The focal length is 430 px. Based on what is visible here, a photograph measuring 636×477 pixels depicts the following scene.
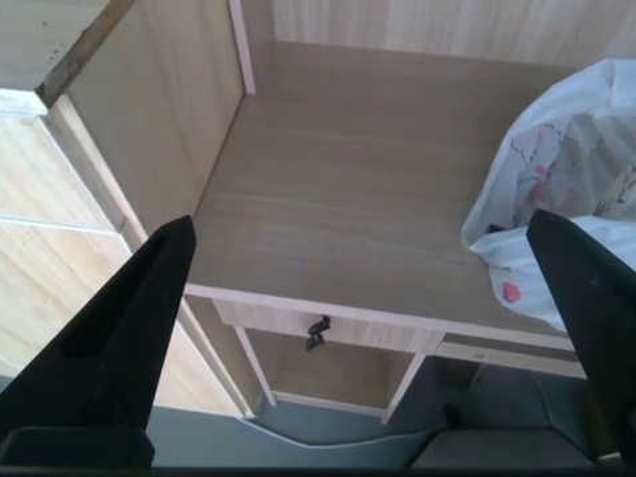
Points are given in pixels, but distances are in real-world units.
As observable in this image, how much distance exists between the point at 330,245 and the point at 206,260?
14.4cm

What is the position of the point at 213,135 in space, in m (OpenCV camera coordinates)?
(-0.134, -0.132, 0.572)

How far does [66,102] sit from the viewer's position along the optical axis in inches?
11.69

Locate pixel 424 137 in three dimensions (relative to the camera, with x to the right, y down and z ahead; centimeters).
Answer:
(15.0, -14.1, 62.0)

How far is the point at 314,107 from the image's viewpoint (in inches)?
25.75

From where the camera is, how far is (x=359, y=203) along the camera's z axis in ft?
1.812

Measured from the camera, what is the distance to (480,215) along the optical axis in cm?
52.1

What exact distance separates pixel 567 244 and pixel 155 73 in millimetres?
393

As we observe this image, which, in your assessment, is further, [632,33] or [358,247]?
[632,33]

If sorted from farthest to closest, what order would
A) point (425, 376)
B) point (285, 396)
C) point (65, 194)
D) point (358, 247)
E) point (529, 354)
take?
point (425, 376), point (285, 396), point (529, 354), point (358, 247), point (65, 194)

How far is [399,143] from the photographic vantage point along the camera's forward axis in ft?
2.009

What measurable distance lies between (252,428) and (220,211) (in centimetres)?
73.4

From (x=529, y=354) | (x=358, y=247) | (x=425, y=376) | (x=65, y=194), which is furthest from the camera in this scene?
(x=425, y=376)

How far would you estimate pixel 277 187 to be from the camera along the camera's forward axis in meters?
0.566

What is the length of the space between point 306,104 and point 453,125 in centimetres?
21.6

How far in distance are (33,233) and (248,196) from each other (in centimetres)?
23.4

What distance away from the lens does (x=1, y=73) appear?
0.278 m

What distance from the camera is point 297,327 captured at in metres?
0.577

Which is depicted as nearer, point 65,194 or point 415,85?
point 65,194

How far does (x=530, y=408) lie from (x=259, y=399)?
2.200ft

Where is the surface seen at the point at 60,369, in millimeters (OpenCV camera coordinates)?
(-46, 23, 79)

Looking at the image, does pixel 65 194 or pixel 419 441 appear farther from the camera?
pixel 419 441

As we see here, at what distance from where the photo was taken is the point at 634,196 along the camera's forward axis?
1.424 feet
